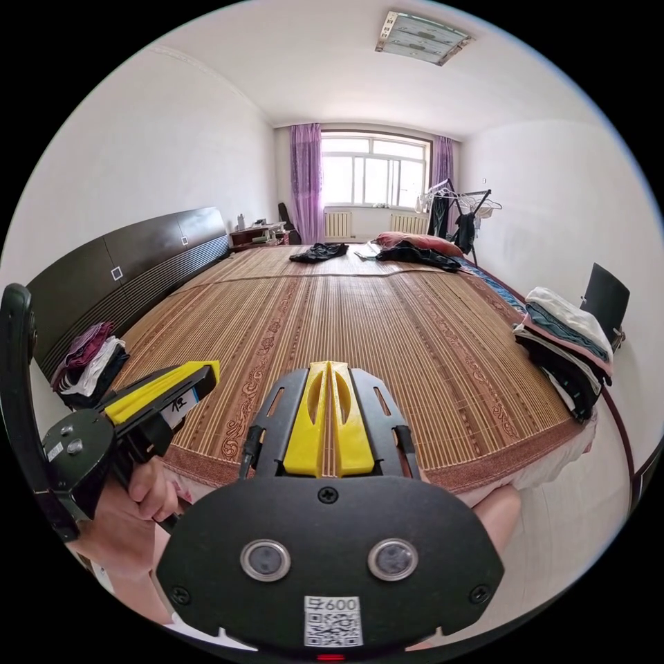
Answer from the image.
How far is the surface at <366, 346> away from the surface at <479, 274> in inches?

roughly 57.9 inches

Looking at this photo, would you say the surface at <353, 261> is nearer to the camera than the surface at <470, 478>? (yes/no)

No.

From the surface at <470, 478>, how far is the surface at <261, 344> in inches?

Approximately 32.5 inches.

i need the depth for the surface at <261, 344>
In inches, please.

Roughly 30.0 inches.

